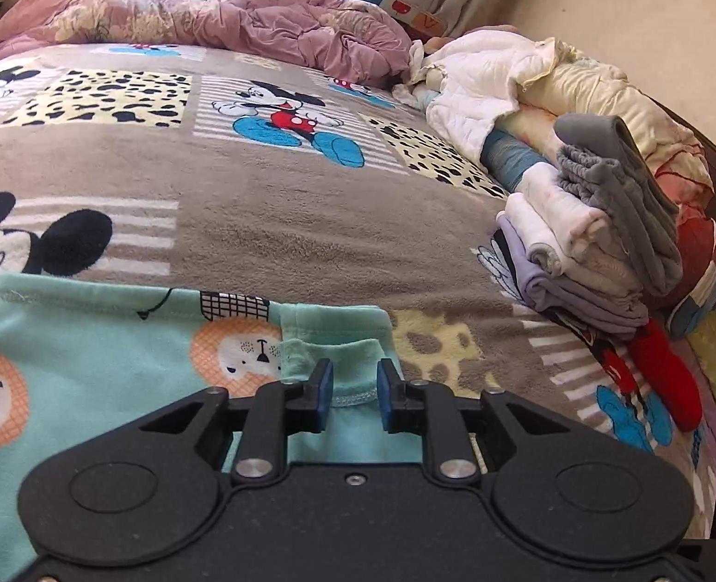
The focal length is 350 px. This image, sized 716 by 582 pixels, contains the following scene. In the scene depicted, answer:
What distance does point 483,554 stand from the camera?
3.9 cm

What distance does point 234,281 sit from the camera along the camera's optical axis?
203mm

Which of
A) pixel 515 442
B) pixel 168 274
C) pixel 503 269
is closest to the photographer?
pixel 515 442

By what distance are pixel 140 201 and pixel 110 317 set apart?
11.5cm

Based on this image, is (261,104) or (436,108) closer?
(261,104)

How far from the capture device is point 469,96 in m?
0.761

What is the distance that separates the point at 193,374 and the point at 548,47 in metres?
0.940

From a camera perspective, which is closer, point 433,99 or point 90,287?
point 90,287

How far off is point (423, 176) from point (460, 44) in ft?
2.550

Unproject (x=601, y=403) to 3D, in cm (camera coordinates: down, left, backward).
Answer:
(11.5, -24.6, -27.2)

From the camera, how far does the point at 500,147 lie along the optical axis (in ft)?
2.192

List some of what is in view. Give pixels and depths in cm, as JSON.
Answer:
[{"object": "cartoon-mouse fleece bed blanket", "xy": [272, 220], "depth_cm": 26.0}]

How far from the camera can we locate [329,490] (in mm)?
55

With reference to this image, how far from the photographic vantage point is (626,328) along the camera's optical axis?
36.7 centimetres

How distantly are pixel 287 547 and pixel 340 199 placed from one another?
1.033 ft

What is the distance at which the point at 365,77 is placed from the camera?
0.924 m

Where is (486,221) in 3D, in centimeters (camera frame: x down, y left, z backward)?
(-10.0, -18.5, -46.9)

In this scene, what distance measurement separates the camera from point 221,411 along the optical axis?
0.083 metres
